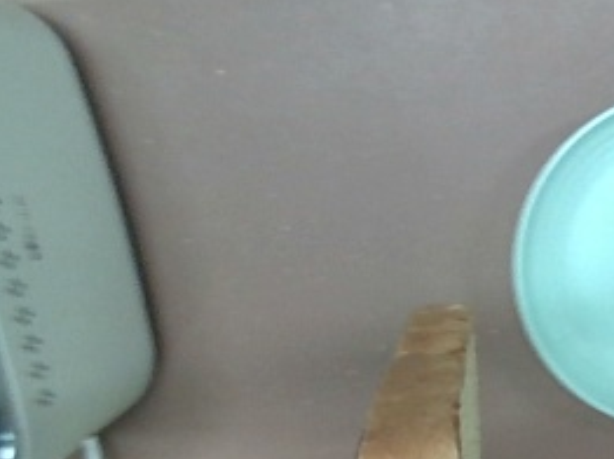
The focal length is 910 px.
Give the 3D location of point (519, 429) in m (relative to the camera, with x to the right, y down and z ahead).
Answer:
(0.132, 0.125, 0.548)

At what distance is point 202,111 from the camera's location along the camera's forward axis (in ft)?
1.854

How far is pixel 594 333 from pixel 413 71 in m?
0.188

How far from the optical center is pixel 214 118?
1.851ft

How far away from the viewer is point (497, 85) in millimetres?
525

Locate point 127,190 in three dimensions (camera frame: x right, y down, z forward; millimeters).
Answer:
(-105, -22, 581)

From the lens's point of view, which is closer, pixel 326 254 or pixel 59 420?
pixel 59 420

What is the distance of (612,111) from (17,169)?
30.7 centimetres

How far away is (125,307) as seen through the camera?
54.7 cm

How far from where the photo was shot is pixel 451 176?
0.538 m

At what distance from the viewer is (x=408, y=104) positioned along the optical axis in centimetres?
53.8

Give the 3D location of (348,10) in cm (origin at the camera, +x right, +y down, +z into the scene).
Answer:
(2.6, -12.4, 53.9)

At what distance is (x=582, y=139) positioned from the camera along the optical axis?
0.503 meters

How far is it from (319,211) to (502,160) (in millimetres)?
114

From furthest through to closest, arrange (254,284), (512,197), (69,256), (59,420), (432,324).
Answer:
(254,284), (512,197), (69,256), (59,420), (432,324)

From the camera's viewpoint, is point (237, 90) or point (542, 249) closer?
point (542, 249)

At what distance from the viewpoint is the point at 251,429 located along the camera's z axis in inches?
23.08

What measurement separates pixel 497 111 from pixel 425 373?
1.251ft

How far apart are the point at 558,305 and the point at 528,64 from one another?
0.142 meters

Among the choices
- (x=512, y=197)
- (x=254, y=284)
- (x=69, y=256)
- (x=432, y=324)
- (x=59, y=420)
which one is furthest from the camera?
(x=254, y=284)

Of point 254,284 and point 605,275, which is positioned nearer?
point 605,275

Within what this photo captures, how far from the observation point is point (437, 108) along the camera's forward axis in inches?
21.06

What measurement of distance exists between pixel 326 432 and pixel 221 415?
0.068 metres
